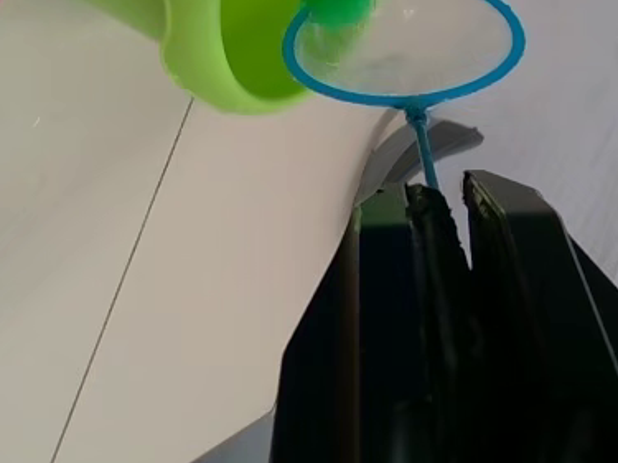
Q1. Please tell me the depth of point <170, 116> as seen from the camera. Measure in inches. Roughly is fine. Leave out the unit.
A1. 14

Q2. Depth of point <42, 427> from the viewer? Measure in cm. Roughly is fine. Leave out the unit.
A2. 41

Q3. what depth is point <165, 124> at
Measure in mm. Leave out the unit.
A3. 349

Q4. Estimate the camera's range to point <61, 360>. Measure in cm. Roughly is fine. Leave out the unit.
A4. 39

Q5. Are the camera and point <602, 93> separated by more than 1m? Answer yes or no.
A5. No.

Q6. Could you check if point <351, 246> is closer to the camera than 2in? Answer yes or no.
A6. No.

